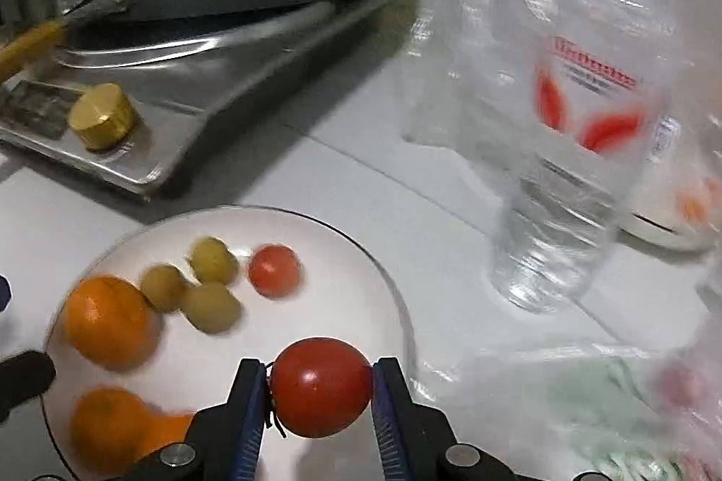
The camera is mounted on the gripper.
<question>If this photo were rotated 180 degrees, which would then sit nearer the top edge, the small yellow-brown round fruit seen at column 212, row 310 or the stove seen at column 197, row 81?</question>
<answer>the small yellow-brown round fruit</answer>
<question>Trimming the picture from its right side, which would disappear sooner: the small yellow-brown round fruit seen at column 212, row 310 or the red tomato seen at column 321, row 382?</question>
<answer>the red tomato</answer>
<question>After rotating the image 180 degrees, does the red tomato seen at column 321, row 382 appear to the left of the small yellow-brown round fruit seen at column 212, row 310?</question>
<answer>yes</answer>
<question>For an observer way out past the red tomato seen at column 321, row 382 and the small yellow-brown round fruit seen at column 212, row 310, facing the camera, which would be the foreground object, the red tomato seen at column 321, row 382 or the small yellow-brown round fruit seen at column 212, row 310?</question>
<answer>the small yellow-brown round fruit</answer>
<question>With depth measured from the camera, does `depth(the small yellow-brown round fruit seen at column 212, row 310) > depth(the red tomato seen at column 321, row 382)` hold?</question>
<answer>yes</answer>
